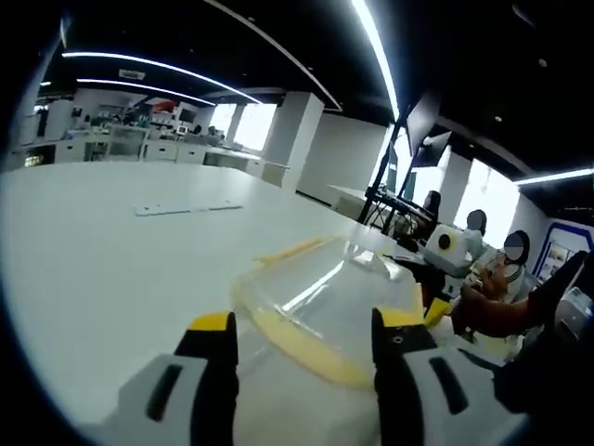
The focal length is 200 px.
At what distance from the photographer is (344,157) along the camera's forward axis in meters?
4.81

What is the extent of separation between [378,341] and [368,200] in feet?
3.22

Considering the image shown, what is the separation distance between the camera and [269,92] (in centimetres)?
444.1

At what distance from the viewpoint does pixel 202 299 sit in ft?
0.59

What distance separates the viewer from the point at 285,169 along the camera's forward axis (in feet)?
13.88

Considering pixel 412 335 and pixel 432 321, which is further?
pixel 432 321

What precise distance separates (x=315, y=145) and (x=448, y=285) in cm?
535.8

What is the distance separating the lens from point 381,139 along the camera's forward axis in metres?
4.43

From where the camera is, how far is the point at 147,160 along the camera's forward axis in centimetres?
158.5

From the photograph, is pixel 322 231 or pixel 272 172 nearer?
pixel 322 231

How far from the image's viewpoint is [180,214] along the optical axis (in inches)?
13.48

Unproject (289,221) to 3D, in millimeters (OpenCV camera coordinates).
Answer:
(-32, -1, 515)

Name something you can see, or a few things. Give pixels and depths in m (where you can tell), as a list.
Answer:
- white table (111,269)
- dark stand (372,194): 0.950 m
- clear storage box (320,297)

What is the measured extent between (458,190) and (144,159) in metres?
6.10

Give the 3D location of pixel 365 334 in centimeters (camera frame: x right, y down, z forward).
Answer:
(7.3, 12.9, 19.0)

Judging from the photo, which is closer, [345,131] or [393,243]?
[393,243]

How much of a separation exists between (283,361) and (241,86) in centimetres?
596.0

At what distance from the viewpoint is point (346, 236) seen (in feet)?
1.81
